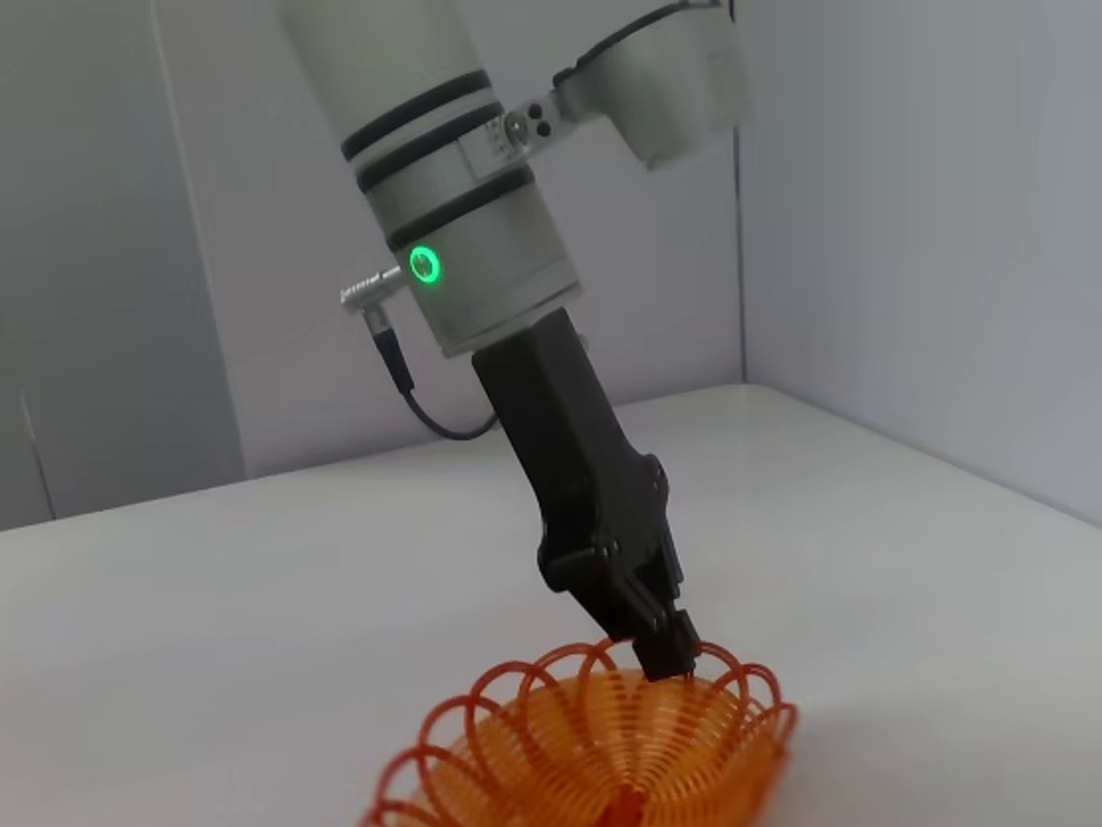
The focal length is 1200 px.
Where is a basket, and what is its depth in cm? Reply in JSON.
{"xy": [593, 802], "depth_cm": 43.3}
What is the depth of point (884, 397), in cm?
78.2
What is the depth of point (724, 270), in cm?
92.5
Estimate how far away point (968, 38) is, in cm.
64.0
